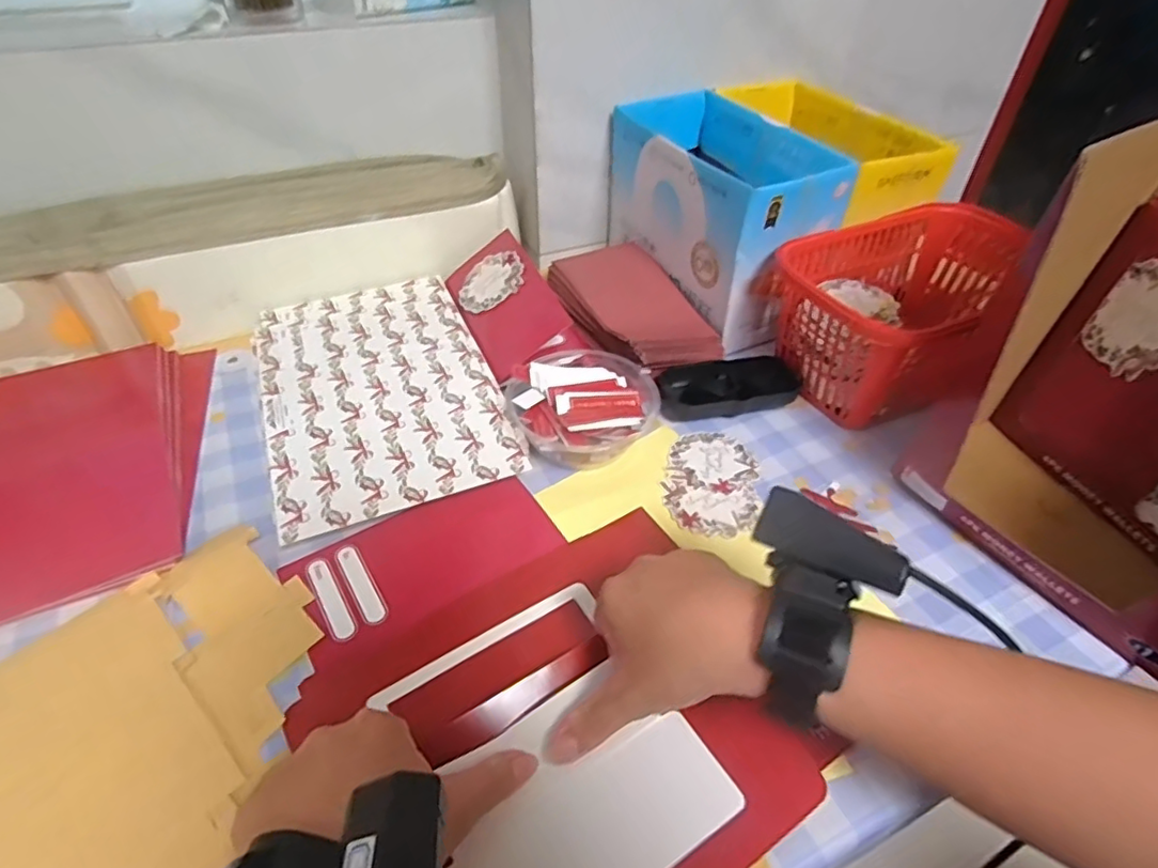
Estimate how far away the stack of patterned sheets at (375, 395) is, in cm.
52.8
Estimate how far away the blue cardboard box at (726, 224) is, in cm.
62.0
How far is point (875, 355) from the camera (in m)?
0.491
